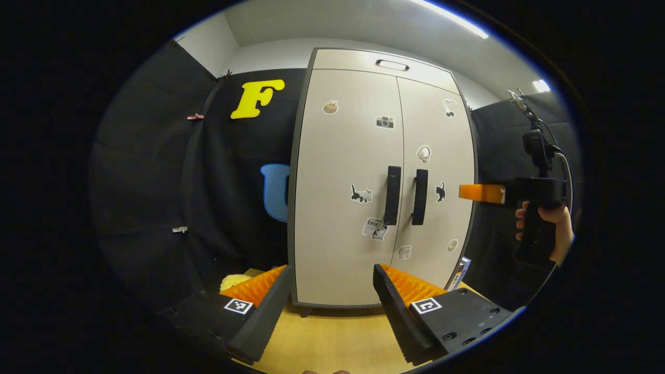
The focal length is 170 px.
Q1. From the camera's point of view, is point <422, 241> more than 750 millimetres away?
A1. No

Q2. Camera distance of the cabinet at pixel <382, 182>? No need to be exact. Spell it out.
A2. Three hundred eighty-five millimetres

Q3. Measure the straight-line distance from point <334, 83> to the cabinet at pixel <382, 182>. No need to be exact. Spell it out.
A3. Three hundred thirty-five millimetres

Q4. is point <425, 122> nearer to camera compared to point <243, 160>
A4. Yes

